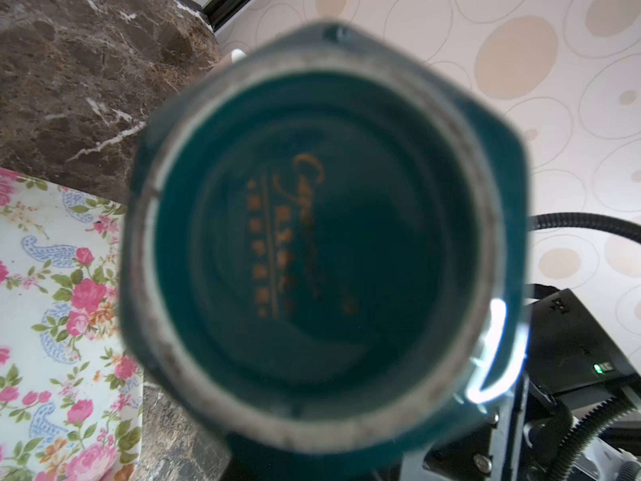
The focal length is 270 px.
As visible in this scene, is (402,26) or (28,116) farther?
(402,26)

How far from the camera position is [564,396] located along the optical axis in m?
0.21

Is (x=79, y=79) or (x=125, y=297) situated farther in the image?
(x=79, y=79)

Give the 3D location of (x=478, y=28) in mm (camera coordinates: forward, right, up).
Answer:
(448, 245, 310)

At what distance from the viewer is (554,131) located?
1.526 ft

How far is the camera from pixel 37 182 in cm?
17.8

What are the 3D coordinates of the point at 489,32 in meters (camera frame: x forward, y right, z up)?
(0.446, 0.260, 0.302)

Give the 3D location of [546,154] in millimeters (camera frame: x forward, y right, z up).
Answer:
(477, 366, 131)

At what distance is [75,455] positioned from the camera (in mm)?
172

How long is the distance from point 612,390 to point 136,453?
1.123 ft

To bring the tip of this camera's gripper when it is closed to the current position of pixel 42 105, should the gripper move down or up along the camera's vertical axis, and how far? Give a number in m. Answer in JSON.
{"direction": "up", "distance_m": 0.159}

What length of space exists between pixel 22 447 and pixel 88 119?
250 mm

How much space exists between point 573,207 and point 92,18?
72.3 cm

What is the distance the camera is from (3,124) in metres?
0.18

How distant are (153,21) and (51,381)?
417 millimetres

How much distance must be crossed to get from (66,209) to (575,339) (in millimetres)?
388

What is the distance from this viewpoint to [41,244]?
182 mm

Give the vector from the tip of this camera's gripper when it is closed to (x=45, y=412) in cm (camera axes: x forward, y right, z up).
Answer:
(6.9, -17.5, -5.7)

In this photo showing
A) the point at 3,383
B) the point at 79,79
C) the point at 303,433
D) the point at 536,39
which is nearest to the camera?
the point at 303,433

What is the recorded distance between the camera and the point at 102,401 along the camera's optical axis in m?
0.19

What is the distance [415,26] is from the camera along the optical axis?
466 millimetres

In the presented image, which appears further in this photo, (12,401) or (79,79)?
(79,79)

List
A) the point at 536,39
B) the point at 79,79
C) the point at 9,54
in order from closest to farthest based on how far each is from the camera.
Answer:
the point at 9,54
the point at 79,79
the point at 536,39

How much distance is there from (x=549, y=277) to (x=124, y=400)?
2.183 feet

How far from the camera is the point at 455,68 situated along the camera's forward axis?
47.1 centimetres

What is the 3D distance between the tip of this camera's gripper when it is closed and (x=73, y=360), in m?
0.20

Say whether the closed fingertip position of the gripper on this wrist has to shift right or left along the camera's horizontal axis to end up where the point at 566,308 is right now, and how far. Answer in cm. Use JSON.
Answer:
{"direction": "right", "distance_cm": 17.9}
